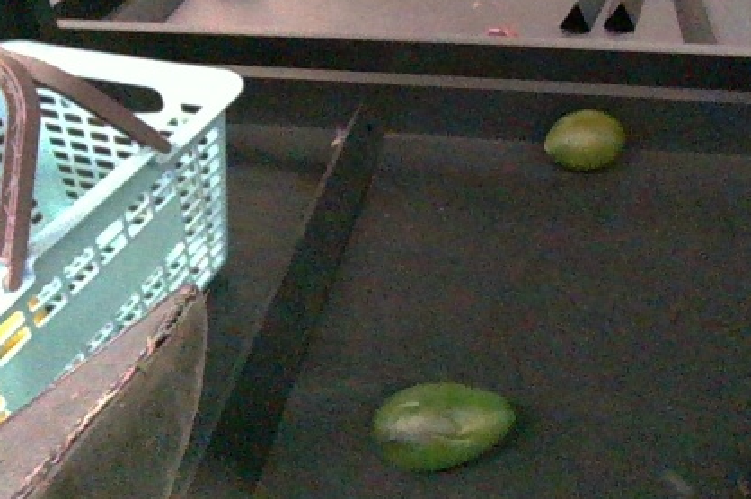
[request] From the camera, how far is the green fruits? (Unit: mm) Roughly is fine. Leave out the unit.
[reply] 498
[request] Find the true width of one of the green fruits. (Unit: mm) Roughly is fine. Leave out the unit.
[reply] 62
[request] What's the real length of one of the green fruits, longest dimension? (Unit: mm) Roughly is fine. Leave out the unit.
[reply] 96
